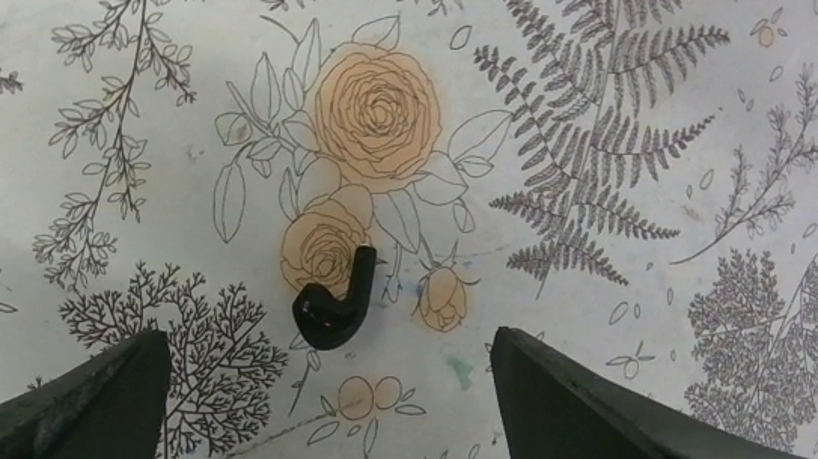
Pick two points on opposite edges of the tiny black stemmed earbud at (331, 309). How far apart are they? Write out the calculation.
Actual size: about 2.4 cm
Endpoints: (301, 331), (373, 280)
Size in pixels = sqrt((373 - 301)^2 + (331 - 280)^2) = 88 px
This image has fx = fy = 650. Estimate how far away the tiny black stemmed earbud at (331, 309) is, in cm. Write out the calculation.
Depth = focal length * actual size / size in pixels = 650 * 2.4 / 88 = 17.7 cm
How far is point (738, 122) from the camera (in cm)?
23.3
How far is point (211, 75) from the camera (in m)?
0.166
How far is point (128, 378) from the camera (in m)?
0.120
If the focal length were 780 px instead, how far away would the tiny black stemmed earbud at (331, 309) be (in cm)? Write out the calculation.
Depth = focal length * actual size / size in pixels = 780 * 2.4 / 88 = 21.3 cm
